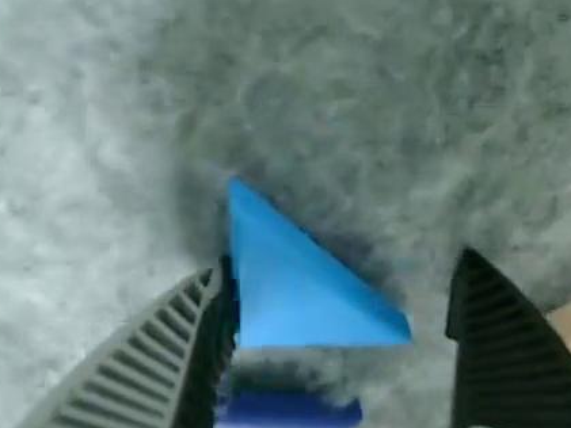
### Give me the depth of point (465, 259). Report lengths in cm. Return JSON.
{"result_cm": 12}

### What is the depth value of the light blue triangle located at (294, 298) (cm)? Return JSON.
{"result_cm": 12}

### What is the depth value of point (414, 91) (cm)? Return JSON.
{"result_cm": 11}

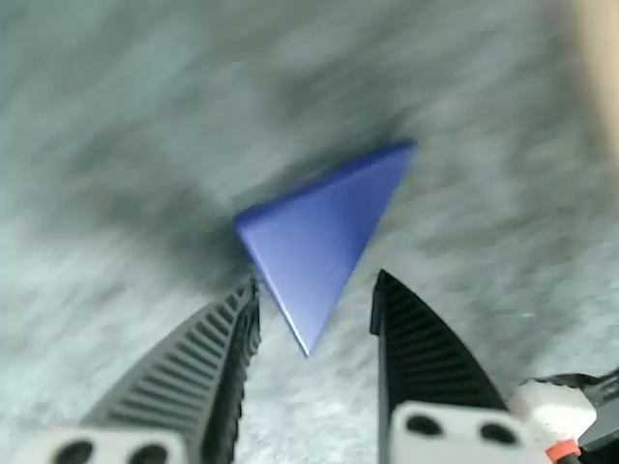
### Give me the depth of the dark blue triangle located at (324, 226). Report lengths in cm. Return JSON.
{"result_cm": 12}

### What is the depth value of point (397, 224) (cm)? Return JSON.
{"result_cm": 14}

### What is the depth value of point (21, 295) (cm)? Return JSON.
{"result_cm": 12}

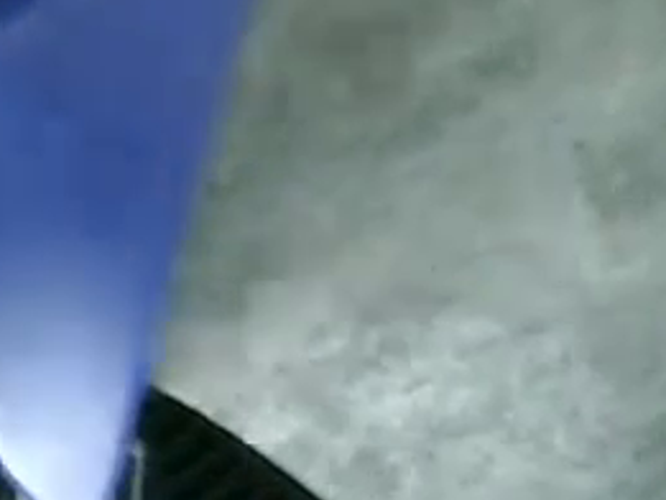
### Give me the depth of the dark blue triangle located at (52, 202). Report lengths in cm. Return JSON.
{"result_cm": 10}

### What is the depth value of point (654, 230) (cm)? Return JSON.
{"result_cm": 14}

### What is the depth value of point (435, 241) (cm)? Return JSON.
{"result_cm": 13}

